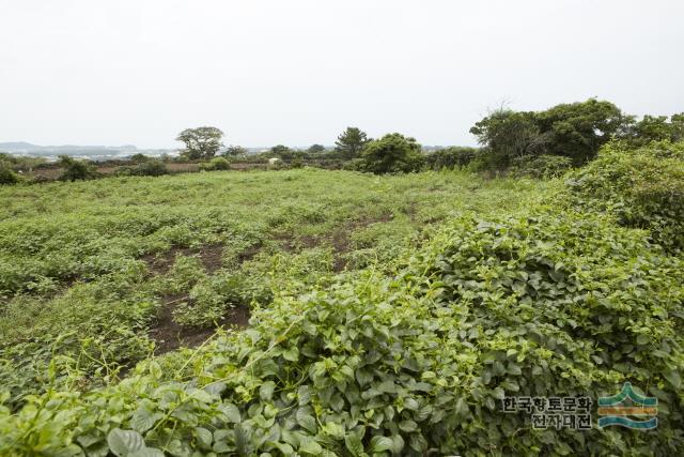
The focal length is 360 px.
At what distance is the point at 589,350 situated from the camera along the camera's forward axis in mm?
2172

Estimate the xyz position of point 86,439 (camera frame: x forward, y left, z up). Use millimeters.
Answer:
(1066, 749, -616)

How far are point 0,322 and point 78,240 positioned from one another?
3089mm

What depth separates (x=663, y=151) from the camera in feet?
20.2

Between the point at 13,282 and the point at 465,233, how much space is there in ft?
19.7

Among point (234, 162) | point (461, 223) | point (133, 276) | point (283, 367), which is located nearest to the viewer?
point (283, 367)

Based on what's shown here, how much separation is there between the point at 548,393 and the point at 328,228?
19.0 ft

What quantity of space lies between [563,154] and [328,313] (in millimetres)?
17566

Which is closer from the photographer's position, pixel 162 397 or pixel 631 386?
pixel 162 397

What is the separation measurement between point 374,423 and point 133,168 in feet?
69.9

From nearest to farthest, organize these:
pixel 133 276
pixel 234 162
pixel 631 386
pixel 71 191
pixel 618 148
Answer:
pixel 631 386 < pixel 133 276 < pixel 618 148 < pixel 71 191 < pixel 234 162

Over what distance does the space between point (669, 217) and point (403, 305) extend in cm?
412

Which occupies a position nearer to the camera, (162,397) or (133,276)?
(162,397)

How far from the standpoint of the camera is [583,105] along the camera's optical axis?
52.3ft

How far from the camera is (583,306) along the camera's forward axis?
240 centimetres

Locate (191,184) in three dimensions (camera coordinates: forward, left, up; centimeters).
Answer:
(1413, 582, 170)

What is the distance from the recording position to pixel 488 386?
192 centimetres

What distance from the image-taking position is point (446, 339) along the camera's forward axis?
2088mm

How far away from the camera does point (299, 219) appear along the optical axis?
8.23m

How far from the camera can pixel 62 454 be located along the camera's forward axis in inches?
38.6

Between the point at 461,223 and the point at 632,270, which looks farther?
the point at 461,223

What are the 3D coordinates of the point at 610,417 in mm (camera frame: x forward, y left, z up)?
(2031, -1498, -1054)

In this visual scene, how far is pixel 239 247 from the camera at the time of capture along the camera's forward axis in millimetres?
6219
